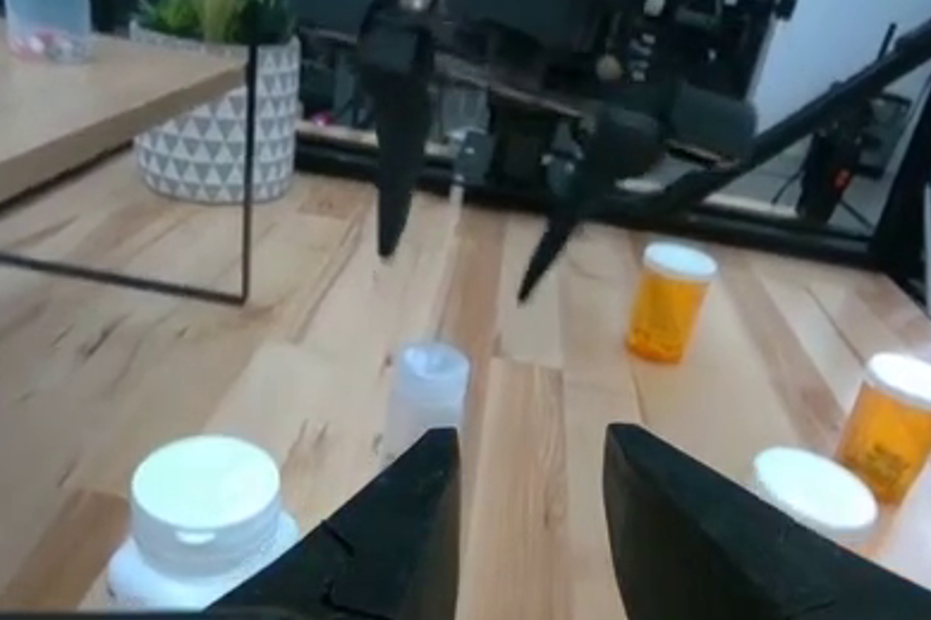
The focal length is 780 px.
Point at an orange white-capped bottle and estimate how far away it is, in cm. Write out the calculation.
Location: (678, 266)
Opposite edges: (659, 359), (684, 247)
Size in pixels = sqrt((684 - 659)**2 + (359 - 247)**2) = 115 px
Physical size ~ 7.3 cm
Distance from the camera = focal length * physical size / size in pixels = 780 * 7.3 / 115 = 49.5 cm
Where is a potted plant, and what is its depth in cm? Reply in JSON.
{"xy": [209, 8], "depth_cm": 57.7}
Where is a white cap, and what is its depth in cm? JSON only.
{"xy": [805, 484], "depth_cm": 28.0}
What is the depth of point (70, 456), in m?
0.34
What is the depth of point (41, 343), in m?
0.41
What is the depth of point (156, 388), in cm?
39.1
